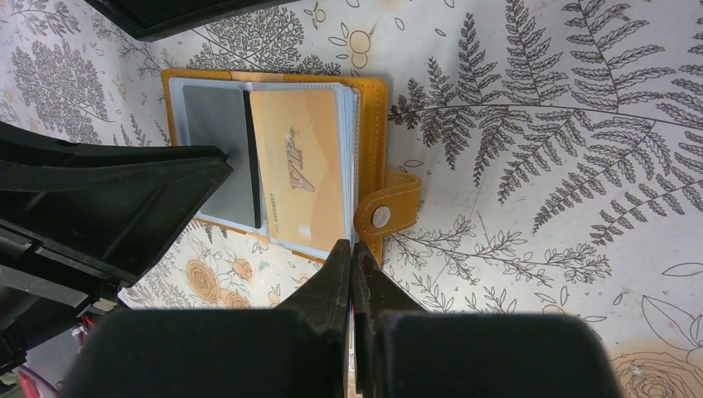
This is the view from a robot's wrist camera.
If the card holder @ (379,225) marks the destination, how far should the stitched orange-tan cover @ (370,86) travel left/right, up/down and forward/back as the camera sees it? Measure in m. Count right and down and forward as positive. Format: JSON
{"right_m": 0.004, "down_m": 0.062, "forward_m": -0.005}
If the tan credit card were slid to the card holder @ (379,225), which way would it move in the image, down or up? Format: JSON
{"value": "down"}
